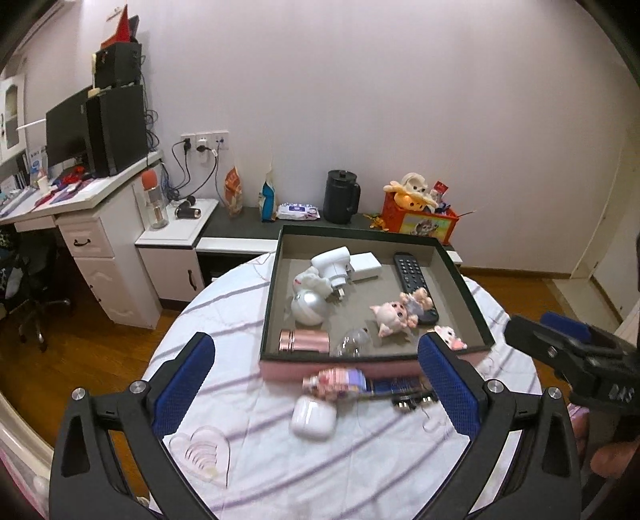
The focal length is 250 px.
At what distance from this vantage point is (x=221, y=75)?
0.790m

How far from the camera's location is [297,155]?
106.5 cm

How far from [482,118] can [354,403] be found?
4.585 ft

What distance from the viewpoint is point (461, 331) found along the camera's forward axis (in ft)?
1.009

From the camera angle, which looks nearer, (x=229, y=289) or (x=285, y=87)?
(x=229, y=289)

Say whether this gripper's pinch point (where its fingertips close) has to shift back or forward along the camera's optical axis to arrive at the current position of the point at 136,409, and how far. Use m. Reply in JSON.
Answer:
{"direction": "back", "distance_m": 0.080}

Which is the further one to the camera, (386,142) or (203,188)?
(203,188)

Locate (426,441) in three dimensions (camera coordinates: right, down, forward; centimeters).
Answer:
(12.3, 19.6, 19.7)

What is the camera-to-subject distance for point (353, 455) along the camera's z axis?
18.9 cm

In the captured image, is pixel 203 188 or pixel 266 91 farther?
pixel 203 188

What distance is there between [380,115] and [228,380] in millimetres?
1134

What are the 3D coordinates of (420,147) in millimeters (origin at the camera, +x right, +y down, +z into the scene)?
(522, -567, 1034)

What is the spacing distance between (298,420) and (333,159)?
1087mm

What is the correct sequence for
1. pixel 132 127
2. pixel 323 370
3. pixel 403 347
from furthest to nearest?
pixel 132 127 > pixel 403 347 > pixel 323 370

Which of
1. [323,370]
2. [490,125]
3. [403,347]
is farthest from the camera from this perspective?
[490,125]

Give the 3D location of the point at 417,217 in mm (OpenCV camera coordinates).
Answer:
(454, -203, 1005)

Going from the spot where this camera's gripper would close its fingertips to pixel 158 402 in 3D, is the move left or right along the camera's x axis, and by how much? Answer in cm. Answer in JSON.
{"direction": "left", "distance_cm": 5.0}

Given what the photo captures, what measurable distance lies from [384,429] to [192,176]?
4.159ft

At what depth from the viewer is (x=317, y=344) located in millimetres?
243

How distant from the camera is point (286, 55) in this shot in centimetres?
76.1

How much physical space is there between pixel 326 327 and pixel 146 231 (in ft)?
3.302

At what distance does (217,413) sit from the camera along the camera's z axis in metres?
0.210

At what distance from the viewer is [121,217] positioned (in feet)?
2.471

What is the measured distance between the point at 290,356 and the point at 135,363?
3.687ft

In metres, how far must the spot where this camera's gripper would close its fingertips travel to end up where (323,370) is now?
0.124

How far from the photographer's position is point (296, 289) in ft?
1.035

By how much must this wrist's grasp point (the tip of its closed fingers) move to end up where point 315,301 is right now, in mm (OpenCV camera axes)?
(2, 12, 167)
